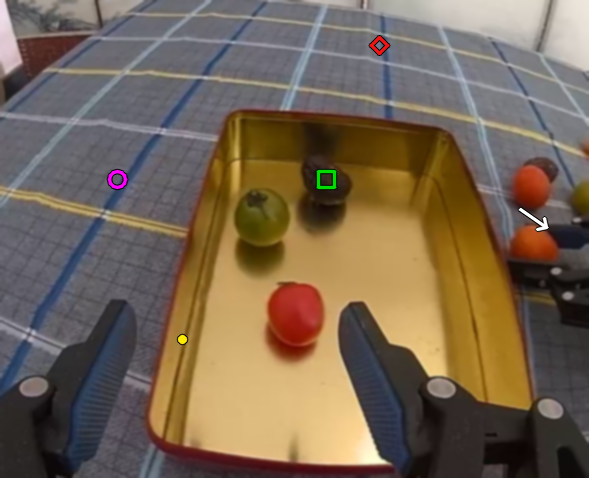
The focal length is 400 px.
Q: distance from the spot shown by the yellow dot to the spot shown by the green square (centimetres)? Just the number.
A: 14.1
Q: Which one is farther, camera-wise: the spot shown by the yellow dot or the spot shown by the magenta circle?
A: spot shown by the magenta circle
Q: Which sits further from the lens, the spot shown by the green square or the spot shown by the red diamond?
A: spot shown by the red diamond
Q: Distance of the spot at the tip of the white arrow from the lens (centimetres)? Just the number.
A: 26.2
